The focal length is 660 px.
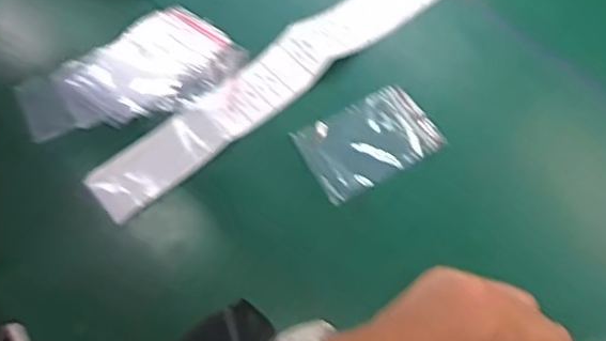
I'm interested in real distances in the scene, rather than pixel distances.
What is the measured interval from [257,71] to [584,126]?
0.299 meters

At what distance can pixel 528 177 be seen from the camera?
551 millimetres

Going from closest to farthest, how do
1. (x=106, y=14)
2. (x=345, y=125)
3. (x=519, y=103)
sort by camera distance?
1. (x=345, y=125)
2. (x=519, y=103)
3. (x=106, y=14)

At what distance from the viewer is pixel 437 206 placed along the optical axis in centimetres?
54.1

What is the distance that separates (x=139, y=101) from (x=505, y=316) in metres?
0.370

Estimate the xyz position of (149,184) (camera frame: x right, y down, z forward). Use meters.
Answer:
(-0.120, 0.011, 0.537)

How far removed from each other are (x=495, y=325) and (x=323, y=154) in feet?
0.791

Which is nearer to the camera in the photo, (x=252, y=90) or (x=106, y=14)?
(x=252, y=90)

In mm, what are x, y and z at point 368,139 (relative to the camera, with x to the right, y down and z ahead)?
(53, -25, 532)

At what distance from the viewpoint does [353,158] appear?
52.4 centimetres

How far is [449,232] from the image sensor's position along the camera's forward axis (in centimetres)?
53.2

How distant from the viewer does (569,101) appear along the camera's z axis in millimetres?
600

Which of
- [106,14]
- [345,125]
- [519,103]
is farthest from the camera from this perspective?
[106,14]

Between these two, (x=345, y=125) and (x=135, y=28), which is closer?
(x=345, y=125)

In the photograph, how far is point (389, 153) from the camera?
20.52 inches

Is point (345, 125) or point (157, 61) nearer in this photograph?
point (345, 125)

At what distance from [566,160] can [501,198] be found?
73 mm

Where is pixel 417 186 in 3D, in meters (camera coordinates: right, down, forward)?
(0.096, 0.014, 0.550)

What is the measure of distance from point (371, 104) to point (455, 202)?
0.108 meters

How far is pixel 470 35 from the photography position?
2.133 ft

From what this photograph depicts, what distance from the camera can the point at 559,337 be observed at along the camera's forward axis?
1.080 feet

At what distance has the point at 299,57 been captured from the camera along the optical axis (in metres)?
0.576

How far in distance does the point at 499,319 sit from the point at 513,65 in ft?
1.224
